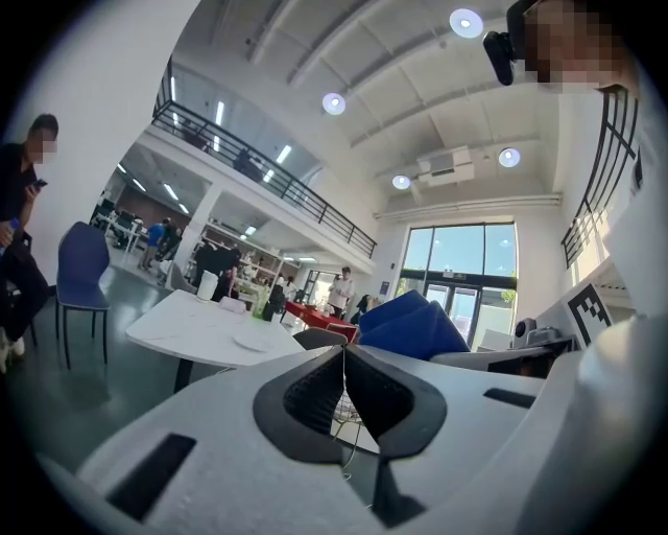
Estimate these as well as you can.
Given pixel (271, 344) and the railed mezzanine located at (262, 168), the farther one from the lens is the railed mezzanine located at (262, 168).
The distance between the lens and pixel (300, 232) is thirteen feet.
Of pixel (424, 226) and pixel (431, 142), the one nearer the lens is pixel (431, 142).
The camera is separated from pixel (241, 187) by ten feet.
Pixel (300, 232) lies at a distance from the railed mezzanine located at (262, 168) of about seven feet.
The Euclidean distance from pixel (270, 218) to pixel (243, 172) measures five feet.
Pixel (243, 172) appears at a camera distance of eleven feet.
